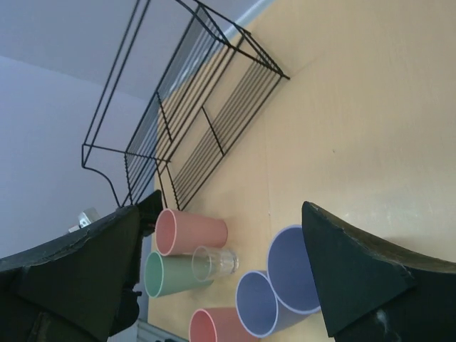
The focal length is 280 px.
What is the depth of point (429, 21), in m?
0.34
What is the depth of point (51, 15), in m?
0.68
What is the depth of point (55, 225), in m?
0.76
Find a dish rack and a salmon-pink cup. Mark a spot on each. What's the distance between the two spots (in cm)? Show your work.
Dish rack: at (201, 107), depth: about 74.5 cm
Salmon-pink cup: at (181, 231), depth: about 50.0 cm
Difference in the image plane: about 27.7 cm
Depth difference = 74.5 - 50.0 = 24.5 cm
Total distance = sqrt(difference in the image plane^2 + depth difference^2) = sqrt(27.7^2 + 24.5^2) = 37.0 cm
